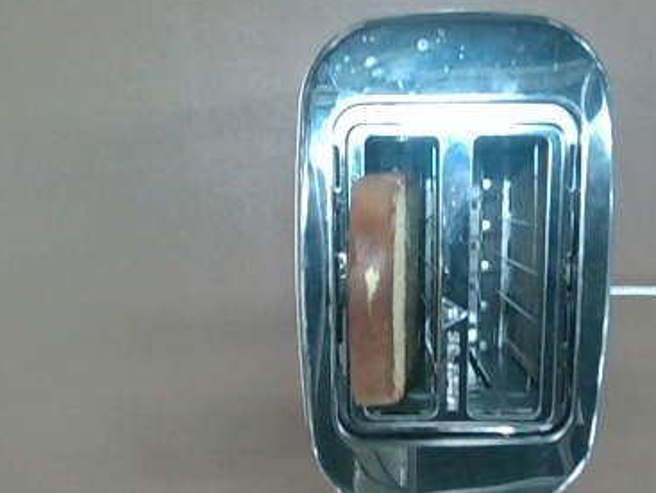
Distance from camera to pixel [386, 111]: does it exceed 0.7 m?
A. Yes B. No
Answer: B
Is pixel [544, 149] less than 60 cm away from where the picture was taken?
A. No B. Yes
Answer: B
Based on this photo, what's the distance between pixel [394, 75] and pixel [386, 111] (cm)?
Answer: 1.6 cm
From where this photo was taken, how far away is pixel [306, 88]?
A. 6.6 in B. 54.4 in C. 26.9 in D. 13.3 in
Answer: D
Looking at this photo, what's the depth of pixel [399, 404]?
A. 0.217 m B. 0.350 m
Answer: B
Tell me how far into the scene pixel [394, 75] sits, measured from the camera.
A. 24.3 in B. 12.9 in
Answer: B
